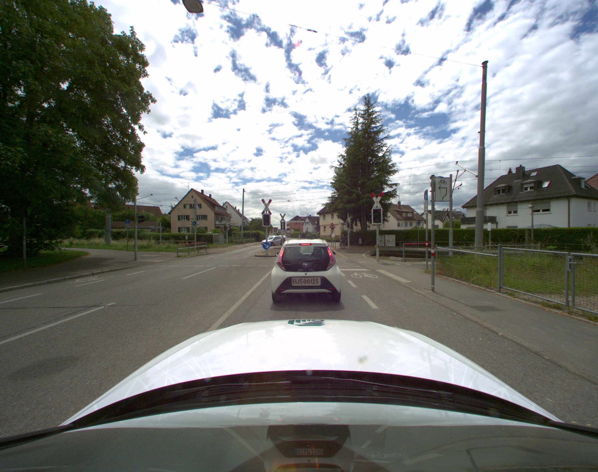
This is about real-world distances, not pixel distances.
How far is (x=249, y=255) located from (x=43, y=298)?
1235 centimetres

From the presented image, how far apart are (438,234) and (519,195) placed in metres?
17.2

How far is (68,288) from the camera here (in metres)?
7.01

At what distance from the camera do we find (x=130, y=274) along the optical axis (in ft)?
31.6

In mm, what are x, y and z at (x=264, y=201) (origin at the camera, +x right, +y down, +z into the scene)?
(-3039, -2565, 17403)

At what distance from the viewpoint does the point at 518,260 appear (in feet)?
25.6

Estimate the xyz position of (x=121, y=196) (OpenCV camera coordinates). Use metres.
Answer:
(-12.76, -2.62, 15.72)

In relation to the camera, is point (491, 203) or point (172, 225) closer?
point (491, 203)

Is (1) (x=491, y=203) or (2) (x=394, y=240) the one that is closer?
(2) (x=394, y=240)

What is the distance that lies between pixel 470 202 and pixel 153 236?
172 feet

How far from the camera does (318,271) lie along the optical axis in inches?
199

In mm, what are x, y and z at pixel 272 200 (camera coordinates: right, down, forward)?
(-2437, -2671, 17595)

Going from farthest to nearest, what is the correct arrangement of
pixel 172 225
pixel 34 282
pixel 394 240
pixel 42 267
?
pixel 172 225, pixel 394 240, pixel 42 267, pixel 34 282

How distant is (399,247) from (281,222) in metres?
15.0

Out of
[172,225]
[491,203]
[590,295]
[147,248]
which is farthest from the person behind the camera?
[172,225]

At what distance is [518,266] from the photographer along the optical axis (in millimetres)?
7584

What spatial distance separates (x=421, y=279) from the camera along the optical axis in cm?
749

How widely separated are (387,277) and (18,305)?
10196mm

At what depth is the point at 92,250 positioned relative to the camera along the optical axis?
2210 centimetres

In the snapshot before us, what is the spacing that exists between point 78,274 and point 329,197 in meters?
22.9

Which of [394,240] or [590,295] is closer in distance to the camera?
[590,295]

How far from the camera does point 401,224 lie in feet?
191

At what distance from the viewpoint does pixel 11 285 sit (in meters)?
7.20
